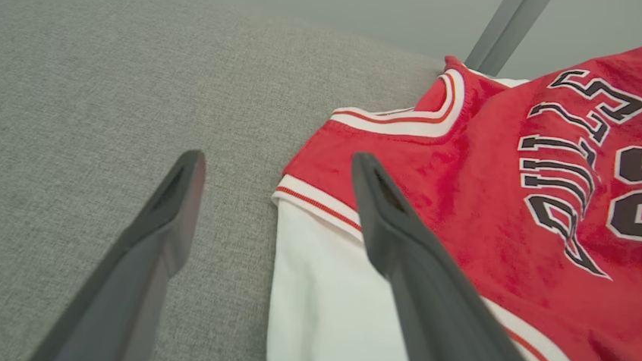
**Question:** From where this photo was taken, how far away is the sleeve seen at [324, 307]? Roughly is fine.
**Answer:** about 0.16 m

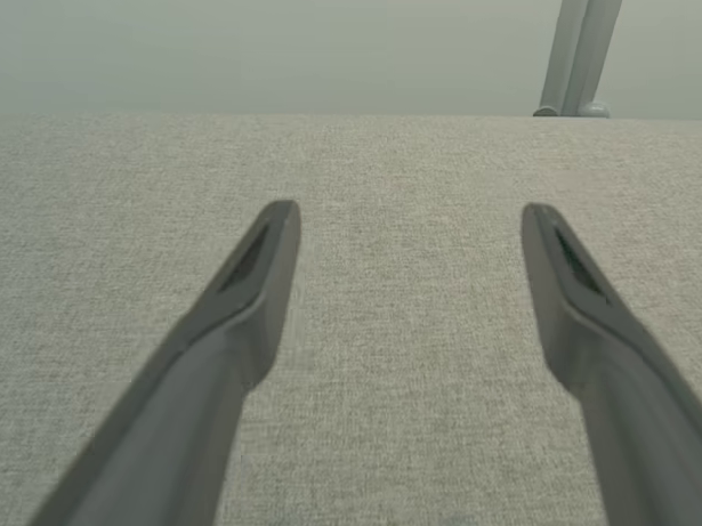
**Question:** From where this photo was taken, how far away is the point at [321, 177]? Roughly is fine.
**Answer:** about 0.30 m

